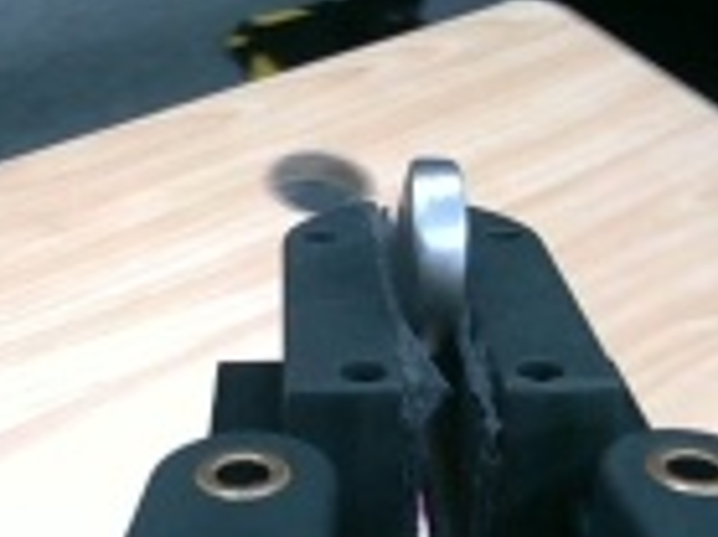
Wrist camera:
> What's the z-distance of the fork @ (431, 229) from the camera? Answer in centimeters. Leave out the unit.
9.8
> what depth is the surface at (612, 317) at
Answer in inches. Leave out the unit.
20.2
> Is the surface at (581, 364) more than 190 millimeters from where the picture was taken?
No.
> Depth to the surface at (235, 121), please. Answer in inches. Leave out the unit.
22.8
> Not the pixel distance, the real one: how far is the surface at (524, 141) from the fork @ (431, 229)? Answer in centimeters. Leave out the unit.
51.8
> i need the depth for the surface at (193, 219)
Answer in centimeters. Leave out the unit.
51.8
